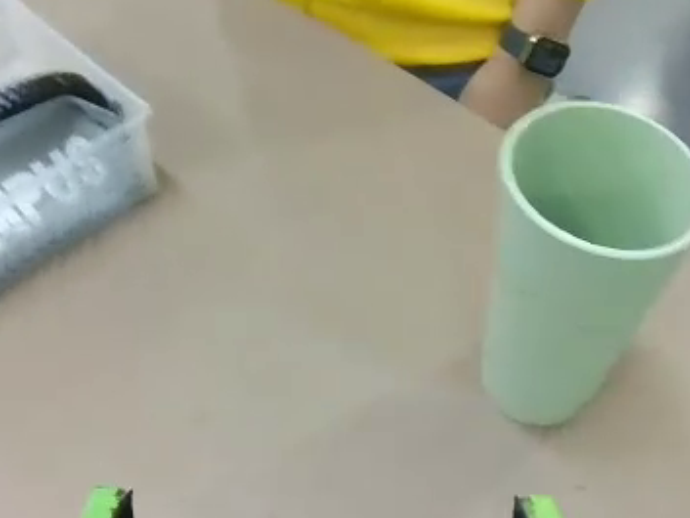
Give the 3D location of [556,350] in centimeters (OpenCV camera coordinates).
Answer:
(7.9, 3.3, 25.8)

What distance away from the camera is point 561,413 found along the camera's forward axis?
0.969 ft

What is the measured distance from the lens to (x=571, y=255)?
0.698 feet

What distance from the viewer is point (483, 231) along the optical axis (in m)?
0.375

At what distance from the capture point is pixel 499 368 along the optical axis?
0.967 feet

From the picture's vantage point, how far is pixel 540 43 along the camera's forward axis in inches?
21.52

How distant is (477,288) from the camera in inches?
13.92

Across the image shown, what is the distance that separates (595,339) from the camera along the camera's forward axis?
9.73 inches

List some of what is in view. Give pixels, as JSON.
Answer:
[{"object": "cup", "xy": [589, 255]}]

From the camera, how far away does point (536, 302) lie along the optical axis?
24.2cm
